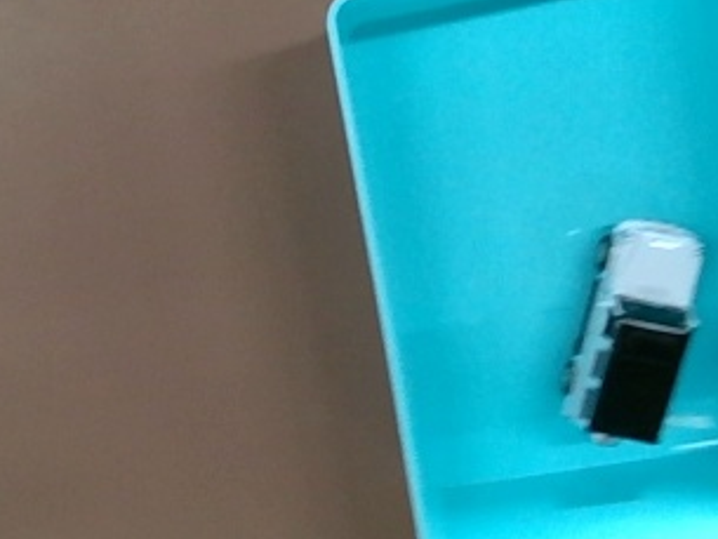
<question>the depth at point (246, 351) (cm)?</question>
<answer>57.9 cm</answer>
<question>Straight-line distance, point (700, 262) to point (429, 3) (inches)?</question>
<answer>8.5 in</answer>
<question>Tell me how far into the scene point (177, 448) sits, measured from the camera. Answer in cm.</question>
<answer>59.1 cm</answer>
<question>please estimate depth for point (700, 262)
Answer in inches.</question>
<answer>21.6 in</answer>
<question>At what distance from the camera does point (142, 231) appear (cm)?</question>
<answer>56.2 cm</answer>
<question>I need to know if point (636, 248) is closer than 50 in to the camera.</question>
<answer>yes</answer>
